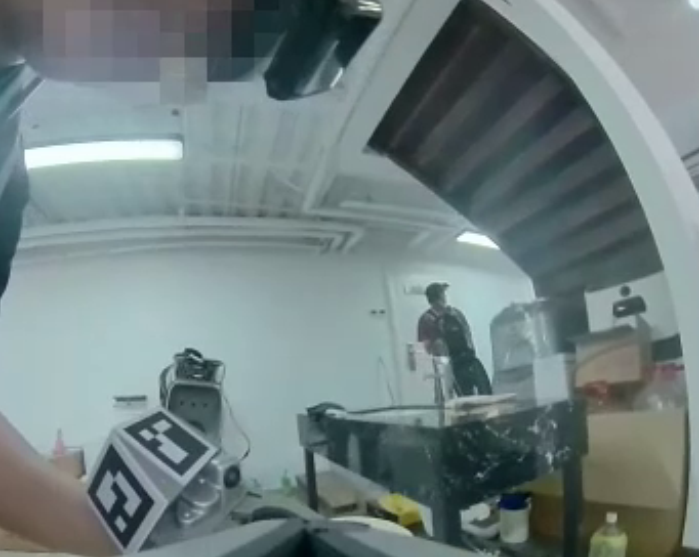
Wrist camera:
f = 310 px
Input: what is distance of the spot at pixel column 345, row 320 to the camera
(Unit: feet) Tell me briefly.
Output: Estimated at 10.9 ft.
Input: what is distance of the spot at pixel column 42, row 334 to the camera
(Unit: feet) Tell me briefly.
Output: Estimated at 6.6 ft.
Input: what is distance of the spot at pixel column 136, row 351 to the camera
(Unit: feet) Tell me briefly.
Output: Estimated at 7.7 ft.
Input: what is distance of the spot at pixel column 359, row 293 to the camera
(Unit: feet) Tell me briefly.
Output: Estimated at 11.5 ft.
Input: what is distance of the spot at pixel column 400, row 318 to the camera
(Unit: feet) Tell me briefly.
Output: Estimated at 11.8 ft.
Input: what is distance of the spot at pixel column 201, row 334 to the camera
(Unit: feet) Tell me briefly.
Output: Estimated at 8.7 ft.
